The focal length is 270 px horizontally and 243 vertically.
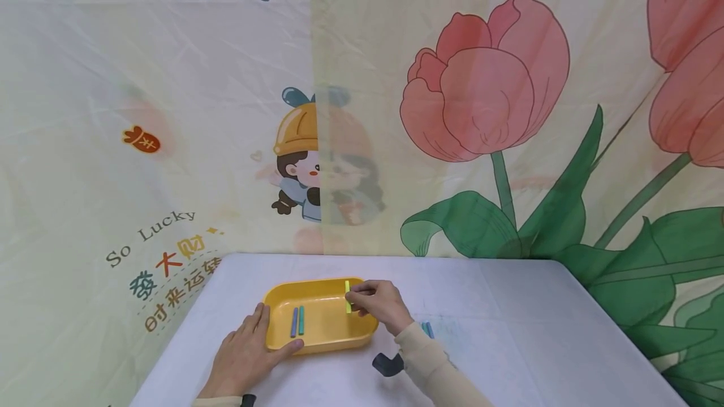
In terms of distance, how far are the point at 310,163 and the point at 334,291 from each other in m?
0.365

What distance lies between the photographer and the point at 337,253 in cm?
78.0

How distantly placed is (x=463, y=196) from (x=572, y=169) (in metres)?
0.234

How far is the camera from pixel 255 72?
0.481 m

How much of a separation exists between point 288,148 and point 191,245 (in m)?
0.409

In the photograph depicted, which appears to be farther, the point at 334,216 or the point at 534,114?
the point at 334,216

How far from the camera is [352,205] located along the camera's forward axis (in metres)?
0.653

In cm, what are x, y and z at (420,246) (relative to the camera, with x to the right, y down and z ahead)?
(16.3, 13.9, 76.2)

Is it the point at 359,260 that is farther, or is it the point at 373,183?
the point at 359,260

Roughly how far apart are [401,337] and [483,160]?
1.405 ft

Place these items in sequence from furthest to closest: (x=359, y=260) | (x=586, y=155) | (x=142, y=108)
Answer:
(x=359, y=260) > (x=586, y=155) > (x=142, y=108)

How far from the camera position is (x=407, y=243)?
0.747 meters

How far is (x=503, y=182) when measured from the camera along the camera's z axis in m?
0.606

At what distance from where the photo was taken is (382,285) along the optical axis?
51.2cm

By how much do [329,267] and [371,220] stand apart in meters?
0.217

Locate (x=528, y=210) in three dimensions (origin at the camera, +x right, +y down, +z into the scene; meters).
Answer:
(0.406, 0.020, 0.658)

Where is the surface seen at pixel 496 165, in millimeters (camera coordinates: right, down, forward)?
(292, -93, 586)

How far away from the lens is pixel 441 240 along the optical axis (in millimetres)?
753

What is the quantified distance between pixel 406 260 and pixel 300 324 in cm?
35.2

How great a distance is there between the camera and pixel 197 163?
1.894ft

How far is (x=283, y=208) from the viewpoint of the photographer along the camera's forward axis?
2.252 feet

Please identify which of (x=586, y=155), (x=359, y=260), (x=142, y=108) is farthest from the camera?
(x=359, y=260)

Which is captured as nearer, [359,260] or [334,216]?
[334,216]
